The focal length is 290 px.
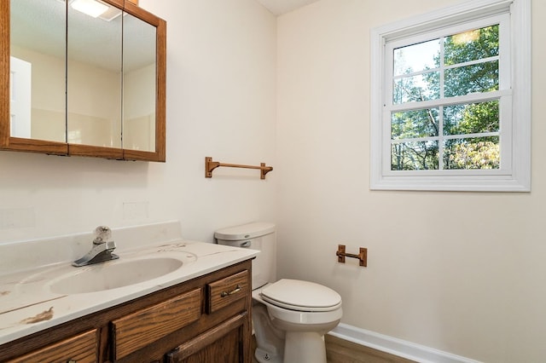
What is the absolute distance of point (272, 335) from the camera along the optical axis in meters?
1.81

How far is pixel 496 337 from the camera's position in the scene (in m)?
1.58

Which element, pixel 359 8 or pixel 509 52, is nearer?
pixel 509 52

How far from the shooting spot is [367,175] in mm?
1969

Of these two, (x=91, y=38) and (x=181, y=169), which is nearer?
(x=91, y=38)

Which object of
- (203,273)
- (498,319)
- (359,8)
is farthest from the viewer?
(359,8)

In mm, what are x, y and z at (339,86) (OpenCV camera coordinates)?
(477, -686, 2086)

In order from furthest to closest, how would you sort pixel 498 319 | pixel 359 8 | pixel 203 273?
pixel 359 8 → pixel 498 319 → pixel 203 273

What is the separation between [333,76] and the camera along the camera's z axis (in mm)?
2111

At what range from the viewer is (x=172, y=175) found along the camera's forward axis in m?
1.55

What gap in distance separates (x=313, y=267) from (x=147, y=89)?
5.33ft

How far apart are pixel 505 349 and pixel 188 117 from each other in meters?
2.15

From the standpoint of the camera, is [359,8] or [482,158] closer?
[482,158]

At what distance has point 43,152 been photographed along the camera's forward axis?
3.32ft

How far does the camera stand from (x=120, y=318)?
79 centimetres

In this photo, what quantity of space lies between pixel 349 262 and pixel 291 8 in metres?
1.99

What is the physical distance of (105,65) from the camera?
1229mm

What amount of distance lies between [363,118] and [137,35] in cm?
142

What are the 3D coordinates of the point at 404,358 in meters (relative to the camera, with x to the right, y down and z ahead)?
(0.81, 1.09, 1.78)

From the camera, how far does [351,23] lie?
6.68ft

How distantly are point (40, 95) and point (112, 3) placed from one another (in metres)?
0.50

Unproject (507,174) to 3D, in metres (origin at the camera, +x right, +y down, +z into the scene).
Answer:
(1.29, -0.04, 1.60)

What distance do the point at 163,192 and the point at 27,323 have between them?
0.91 meters
